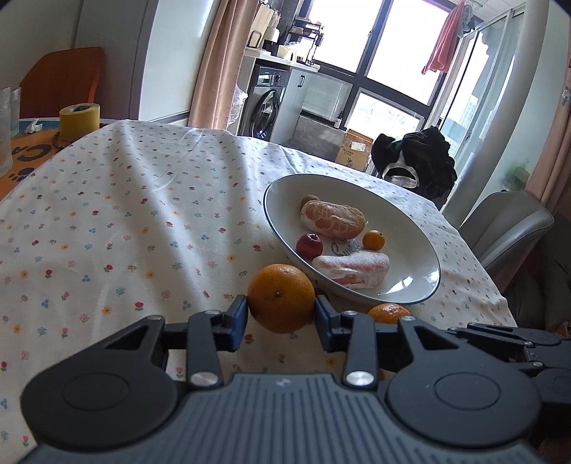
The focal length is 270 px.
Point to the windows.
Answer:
(385,46)

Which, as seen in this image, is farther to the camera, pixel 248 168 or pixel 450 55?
pixel 450 55

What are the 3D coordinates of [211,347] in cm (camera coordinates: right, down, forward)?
(-2.1, 3.3, 7.3)

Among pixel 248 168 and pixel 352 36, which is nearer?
pixel 248 168

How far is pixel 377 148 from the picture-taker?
115.2 cm

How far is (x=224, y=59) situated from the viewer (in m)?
0.962

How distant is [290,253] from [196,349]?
0.138m

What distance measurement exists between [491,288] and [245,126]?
63.80 inches

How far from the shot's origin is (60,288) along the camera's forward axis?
0.484 feet

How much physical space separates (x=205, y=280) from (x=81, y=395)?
0.161 m

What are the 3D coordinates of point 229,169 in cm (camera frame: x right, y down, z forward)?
(-7.4, -9.7, 36.0)

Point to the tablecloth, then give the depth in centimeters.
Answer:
(142, 214), 23.1 centimeters

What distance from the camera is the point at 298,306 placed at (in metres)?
0.129

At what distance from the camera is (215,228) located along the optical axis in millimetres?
260

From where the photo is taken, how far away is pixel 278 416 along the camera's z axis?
47 mm

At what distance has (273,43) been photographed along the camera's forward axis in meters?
1.672

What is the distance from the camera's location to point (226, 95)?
113.1 cm

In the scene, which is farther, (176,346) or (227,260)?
(227,260)

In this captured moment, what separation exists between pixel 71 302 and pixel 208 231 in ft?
0.477
